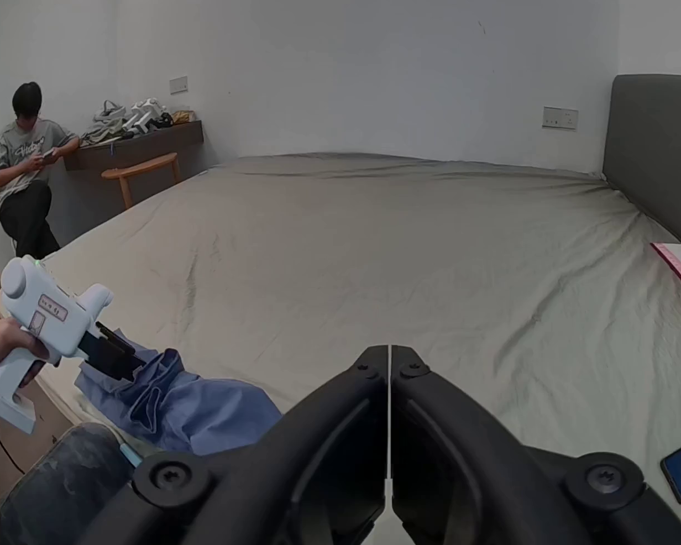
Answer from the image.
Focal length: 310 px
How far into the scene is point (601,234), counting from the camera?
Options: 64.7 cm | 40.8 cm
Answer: 64.7 cm
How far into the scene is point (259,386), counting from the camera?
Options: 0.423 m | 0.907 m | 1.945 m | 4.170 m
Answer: 0.423 m
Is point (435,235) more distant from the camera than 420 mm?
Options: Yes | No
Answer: Yes
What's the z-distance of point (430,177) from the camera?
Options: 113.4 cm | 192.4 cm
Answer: 113.4 cm
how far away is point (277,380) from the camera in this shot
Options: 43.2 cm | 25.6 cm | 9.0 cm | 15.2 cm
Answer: 43.2 cm
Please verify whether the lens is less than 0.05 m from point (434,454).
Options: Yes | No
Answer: No
